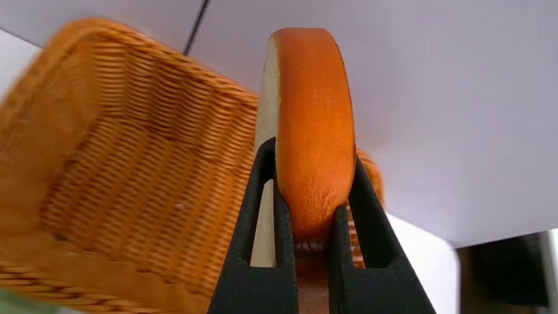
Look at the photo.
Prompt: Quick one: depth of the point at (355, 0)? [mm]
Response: 241 millimeters.

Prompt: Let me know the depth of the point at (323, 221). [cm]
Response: 9.3 centimeters.

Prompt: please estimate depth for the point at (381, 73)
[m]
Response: 0.285 meters.

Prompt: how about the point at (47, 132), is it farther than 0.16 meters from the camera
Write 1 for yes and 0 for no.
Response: 1

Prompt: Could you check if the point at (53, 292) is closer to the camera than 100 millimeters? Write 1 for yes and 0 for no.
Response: 0

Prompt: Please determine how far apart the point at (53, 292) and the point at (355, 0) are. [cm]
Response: 25.0 centimeters.

